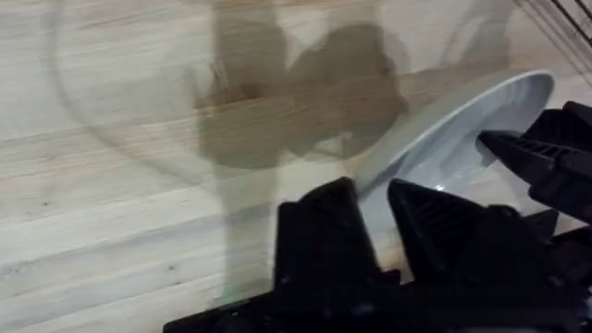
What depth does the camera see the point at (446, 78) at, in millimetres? 450mm
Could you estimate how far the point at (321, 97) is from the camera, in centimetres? 41.1cm
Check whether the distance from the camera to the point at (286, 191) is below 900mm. Yes
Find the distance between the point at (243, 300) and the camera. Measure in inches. 19.6in
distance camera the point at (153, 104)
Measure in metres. 0.360m
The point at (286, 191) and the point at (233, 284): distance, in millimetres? 158mm
